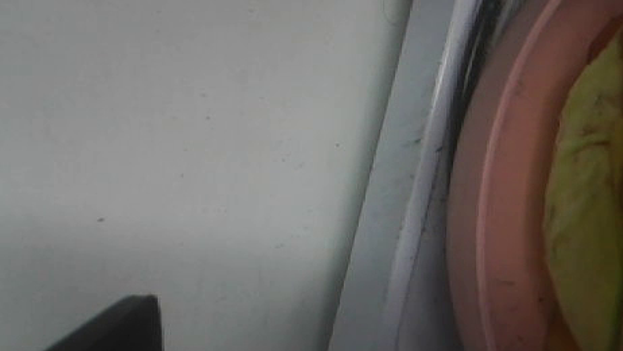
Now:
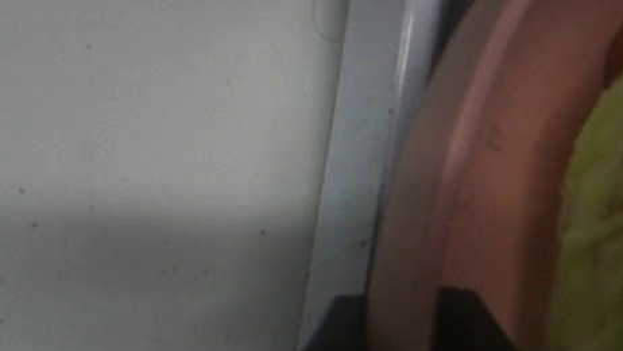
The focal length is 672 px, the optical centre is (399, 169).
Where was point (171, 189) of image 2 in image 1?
[302, 113]
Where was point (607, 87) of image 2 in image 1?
[587, 64]
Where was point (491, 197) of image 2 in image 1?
[516, 121]
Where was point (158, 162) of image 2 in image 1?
[296, 94]
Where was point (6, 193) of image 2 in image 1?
[210, 101]
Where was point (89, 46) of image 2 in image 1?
[265, 15]
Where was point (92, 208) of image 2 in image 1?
[256, 118]
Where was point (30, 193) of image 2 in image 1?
[223, 103]
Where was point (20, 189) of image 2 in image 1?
[218, 100]
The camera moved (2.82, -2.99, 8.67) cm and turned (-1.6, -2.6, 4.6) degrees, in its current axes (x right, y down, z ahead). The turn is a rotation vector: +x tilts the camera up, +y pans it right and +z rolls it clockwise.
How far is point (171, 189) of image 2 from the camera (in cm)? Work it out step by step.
Match in image 1: (302, 113)
Lens distortion: small
Corrected for the turn = (302, 113) rotated by (1.6, 2.6, -4.6) degrees = (328, 101)
Disparity in x = 328 - 171 = 157 px
Pixels from centre = 328 - 399 = -71 px
Depth = (focal length * move right - pixels from centre * move ahead) / disparity = (672 * 2.82 - (-71) * 8.67) / 157 = (1895.04 - (-615.57)) / 157 = 2510.61 / 157 = 16.0 cm
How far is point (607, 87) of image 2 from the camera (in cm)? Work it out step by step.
Match in image 1: (587, 64)
Lens distortion: small
Corrected for the turn = (587, 64) rotated by (1.6, 2.6, -4.6) degrees = (611, 27)
Disparity in y = 27 - 87 = -60 px
Pixels from centre = 27 - 169 = -142 px
Depth = (focal length * move down - pixels from centre * move ahead) / disparity = (672 * (-2.99) - (-142) * 8.67) / (-60) = (-2009.28 - (-1231.14)) / (-60) = -778.14 / (-60) = 13.0 cm
